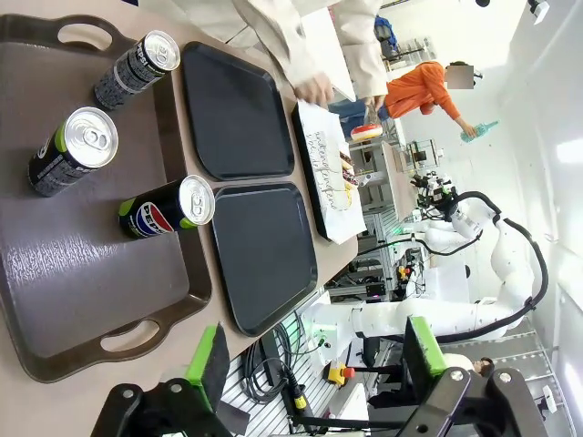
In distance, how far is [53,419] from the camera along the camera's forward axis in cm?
23.0

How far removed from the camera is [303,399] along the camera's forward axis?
2.871 feet

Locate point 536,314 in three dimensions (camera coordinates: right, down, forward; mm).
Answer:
(3552, 1329, 3708)

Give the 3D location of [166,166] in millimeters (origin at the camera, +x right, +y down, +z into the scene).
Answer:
(-175, -79, 438)

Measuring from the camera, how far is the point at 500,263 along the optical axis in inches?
37.40

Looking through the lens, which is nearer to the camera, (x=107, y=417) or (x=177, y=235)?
(x=107, y=417)

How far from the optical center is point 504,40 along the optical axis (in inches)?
122.22

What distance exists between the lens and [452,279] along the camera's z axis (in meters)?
2.652

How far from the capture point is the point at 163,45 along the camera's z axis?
302 millimetres

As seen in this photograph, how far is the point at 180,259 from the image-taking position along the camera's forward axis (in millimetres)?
441

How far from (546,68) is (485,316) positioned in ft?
10.680

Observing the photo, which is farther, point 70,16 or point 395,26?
point 395,26

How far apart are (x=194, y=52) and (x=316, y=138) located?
1.465ft

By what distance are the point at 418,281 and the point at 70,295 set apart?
9.310ft

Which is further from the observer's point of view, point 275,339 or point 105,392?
point 275,339

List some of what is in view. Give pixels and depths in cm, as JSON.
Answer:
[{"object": "brown tray", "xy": [74, 274], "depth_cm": 29.6}]

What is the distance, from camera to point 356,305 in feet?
3.509

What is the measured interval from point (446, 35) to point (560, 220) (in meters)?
2.754
